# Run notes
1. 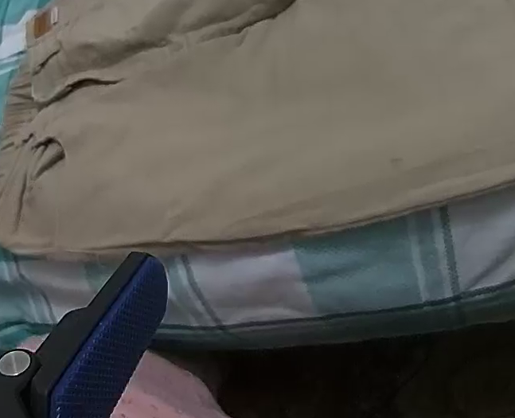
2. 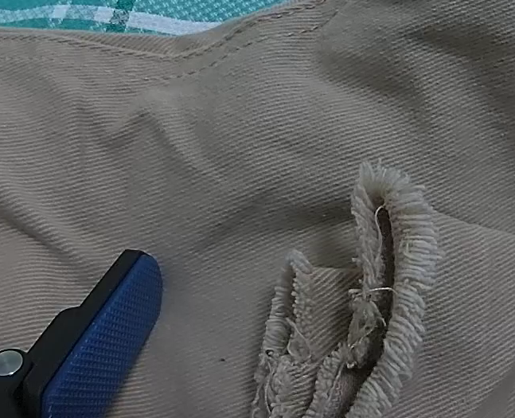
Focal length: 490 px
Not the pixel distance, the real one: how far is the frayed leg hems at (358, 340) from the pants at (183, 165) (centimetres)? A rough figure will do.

6 cm

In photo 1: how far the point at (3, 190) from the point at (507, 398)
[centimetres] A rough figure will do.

70 cm

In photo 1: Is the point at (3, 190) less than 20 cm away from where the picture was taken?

no

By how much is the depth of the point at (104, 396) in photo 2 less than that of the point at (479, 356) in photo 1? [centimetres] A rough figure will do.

59 cm

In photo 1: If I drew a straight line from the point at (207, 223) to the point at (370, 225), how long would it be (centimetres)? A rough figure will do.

11 cm

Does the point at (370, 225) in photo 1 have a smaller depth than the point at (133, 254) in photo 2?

no

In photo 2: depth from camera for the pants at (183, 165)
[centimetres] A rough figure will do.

11 cm

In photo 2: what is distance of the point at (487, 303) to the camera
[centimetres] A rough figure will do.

9 cm

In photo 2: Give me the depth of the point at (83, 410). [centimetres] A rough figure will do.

8 cm

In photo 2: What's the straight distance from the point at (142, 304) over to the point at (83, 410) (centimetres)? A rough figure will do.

3 cm

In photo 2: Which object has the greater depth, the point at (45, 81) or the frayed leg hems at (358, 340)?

the point at (45, 81)

